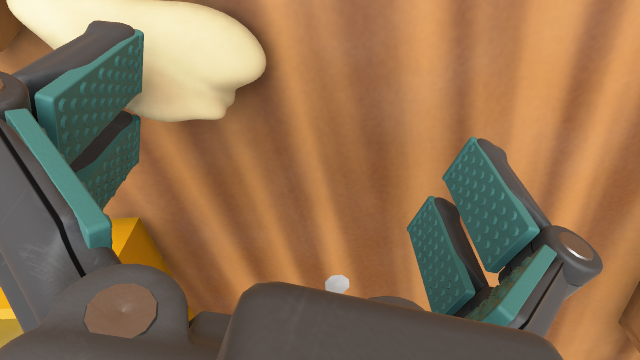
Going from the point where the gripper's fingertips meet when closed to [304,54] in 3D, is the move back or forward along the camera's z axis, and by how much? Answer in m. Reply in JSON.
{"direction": "forward", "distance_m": 0.028}

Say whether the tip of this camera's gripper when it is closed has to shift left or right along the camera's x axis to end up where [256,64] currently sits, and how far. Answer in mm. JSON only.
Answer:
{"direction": "left", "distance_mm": 19}

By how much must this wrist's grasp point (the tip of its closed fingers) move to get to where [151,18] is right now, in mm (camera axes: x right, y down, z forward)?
(-53, -46, -4)

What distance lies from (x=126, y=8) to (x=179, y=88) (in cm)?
3.2

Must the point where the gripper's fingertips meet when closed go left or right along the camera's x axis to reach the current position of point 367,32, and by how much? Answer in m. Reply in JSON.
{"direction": "right", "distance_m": 0.028}

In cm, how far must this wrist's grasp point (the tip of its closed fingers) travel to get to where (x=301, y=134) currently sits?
5.5

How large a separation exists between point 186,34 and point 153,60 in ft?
0.051

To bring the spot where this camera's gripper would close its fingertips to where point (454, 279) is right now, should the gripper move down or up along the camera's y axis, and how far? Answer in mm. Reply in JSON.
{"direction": "down", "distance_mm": 45}

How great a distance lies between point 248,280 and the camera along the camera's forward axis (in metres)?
0.267

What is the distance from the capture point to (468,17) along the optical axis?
6.04 inches

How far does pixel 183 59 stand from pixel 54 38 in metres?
0.041

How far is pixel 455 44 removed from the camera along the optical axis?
0.161 metres

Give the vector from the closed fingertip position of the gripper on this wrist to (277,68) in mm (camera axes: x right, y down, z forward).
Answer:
(-12, -39, 32)

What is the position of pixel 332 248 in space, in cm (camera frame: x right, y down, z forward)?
(0.8, 4.6, 24.5)

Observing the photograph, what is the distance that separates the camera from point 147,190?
212mm

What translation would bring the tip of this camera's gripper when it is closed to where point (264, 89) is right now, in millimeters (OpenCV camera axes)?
(-19, -31, 38)

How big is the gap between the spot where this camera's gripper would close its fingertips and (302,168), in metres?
0.068

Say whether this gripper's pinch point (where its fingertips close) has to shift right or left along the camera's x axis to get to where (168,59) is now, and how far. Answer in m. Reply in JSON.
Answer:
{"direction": "left", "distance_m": 0.048}

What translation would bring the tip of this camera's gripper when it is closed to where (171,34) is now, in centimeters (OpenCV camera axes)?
(-4.7, -4.1, -0.3)

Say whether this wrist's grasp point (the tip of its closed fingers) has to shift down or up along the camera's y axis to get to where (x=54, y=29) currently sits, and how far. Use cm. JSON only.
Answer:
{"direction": "up", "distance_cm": 3.8}
